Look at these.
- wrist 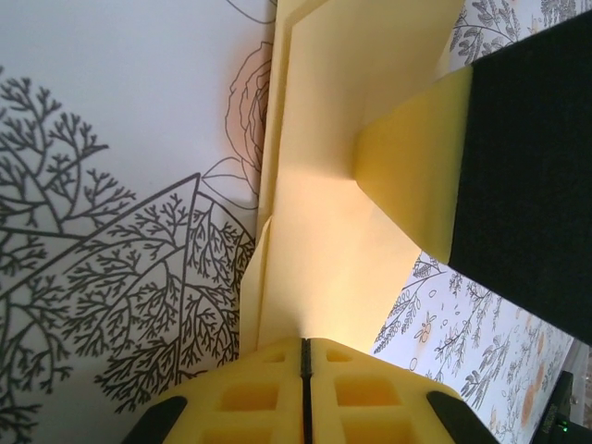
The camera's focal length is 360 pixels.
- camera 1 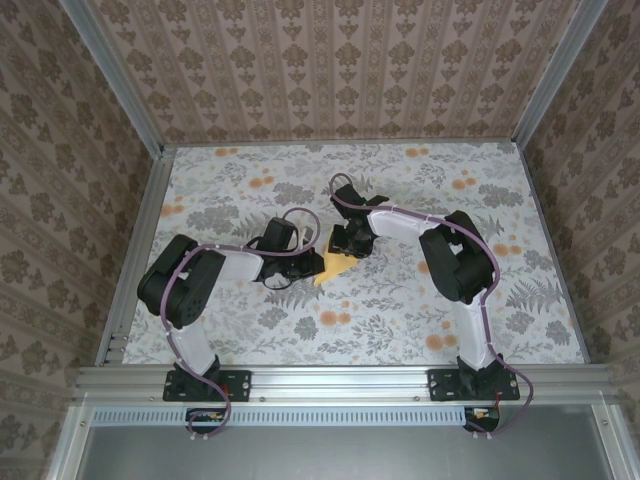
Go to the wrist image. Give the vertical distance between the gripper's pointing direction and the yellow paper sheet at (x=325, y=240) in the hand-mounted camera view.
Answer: In the end effector frame, the vertical misalignment between the approach axis and the yellow paper sheet at (x=325, y=240) is 2.5 cm up.
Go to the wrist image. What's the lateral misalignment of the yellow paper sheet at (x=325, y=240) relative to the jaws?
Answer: The lateral offset of the yellow paper sheet at (x=325, y=240) from the gripper fingertips is 0.5 cm to the right.
